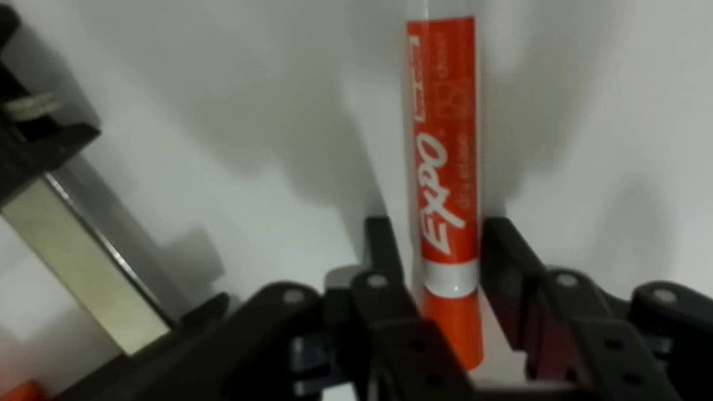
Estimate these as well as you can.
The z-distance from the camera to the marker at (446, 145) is 14.5cm.
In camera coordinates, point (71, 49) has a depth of 14.6cm.
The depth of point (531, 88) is 15.6cm.
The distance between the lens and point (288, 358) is 11.3cm.
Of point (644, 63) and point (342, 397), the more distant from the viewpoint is point (342, 397).
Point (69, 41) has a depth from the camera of 14.5cm.
